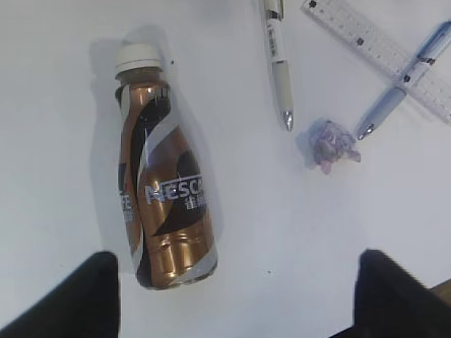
[request] How far away does the bottle at [159, 177] sit from the point where this was shot in inches? Digits only.
[reply] 12.7
[request] The length of the bottle at [159, 177] is what in inches? Digits only.
[reply] 6.4
[request] Tell me the width of the bottle at [159, 177] in the real world. Measure in inches. Digits only.
[reply] 2.0
